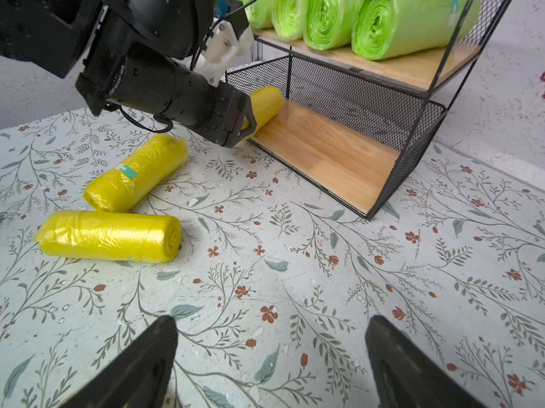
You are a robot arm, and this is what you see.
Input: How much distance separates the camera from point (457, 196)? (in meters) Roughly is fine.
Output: about 0.34 meters
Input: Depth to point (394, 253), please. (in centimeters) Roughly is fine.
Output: about 28 centimeters
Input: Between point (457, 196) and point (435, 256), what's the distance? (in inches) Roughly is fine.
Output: about 5 inches
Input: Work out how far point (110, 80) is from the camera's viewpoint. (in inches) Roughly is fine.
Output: about 7 inches
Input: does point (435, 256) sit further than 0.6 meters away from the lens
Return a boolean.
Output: false
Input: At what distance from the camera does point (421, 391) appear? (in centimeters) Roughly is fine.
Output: about 6 centimeters
